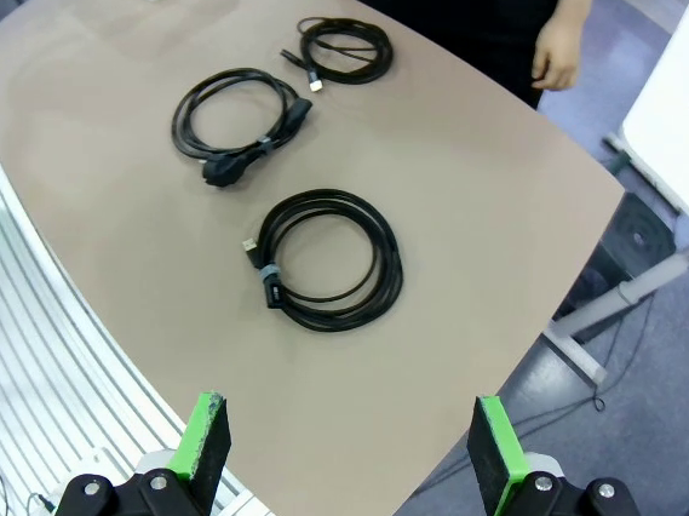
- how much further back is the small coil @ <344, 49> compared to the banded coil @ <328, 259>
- 12.0 cm.
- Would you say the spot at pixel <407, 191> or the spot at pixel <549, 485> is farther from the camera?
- The spot at pixel <407, 191>.
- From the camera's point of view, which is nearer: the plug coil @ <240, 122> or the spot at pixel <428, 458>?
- The spot at pixel <428, 458>.
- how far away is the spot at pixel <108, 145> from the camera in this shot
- 52.5 cm.
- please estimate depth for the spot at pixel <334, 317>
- 43.9 cm.
